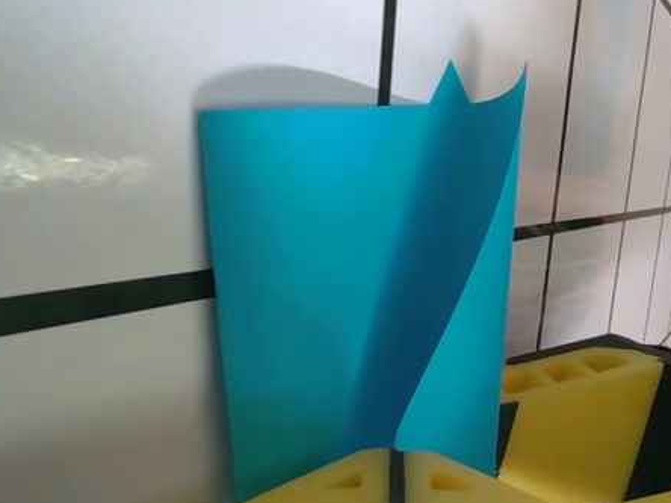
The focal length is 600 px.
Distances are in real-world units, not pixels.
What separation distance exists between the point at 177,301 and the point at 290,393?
21 mm

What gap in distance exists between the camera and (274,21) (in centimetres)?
8.5

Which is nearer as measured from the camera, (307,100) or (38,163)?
(38,163)

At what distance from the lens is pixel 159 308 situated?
0.253 feet

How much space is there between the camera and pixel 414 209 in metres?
0.101

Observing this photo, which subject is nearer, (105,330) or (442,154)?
(105,330)

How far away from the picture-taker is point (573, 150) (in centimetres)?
19.3

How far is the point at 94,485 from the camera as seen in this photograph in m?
0.074

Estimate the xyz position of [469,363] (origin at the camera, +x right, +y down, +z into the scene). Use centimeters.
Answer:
(2.4, 2.0, 10.5)

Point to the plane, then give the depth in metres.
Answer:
[348,275], 0.091 metres

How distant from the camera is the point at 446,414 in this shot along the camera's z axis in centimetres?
10.4

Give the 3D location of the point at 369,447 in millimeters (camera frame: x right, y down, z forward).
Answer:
(6, 31, 95)

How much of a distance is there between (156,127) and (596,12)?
173 millimetres

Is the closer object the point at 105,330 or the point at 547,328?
the point at 105,330

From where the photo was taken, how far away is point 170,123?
74 millimetres

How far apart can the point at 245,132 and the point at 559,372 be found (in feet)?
0.357

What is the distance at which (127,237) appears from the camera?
0.237 feet
